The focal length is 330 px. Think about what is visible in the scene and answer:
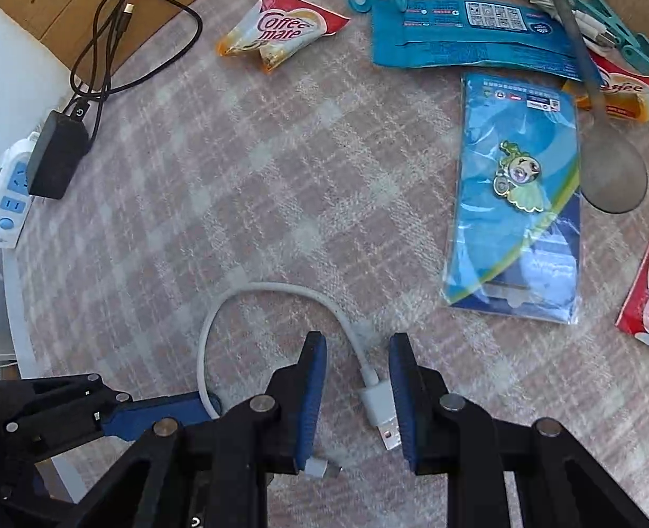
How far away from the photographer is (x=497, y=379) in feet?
0.37

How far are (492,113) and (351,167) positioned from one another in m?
0.07

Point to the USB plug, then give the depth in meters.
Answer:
[382,407], 0.122 meters

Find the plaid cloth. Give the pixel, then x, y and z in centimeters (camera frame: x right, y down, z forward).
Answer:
[250, 180], at (-3.6, -4.0, 15.3)

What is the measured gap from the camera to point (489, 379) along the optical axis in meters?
0.11

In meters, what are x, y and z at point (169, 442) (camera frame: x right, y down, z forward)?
(-0.038, 0.042, 0.063)

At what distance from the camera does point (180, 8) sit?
0.636 ft

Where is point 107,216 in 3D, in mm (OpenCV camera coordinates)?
(-150, -31, 186)

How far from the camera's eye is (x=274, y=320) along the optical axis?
142 millimetres

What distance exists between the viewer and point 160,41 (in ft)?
0.65

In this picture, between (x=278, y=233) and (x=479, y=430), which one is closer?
(x=479, y=430)

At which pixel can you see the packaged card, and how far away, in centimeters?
[517, 206], 11.2 centimeters

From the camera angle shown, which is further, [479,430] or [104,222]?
[104,222]

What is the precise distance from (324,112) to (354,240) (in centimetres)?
6.6

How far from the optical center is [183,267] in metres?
0.16

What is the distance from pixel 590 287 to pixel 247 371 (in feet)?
0.52

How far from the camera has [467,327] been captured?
0.12 m

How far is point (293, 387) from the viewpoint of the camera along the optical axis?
0.293 feet

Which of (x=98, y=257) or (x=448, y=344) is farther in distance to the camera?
(x=98, y=257)

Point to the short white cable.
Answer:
(272, 287)

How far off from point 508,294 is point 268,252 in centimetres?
10.4
